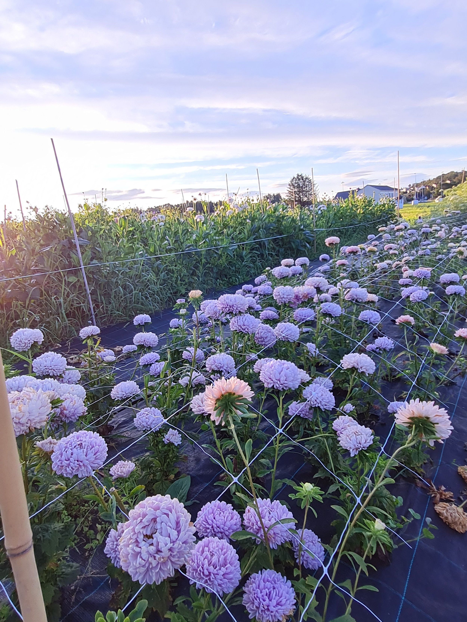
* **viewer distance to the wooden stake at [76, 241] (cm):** 317
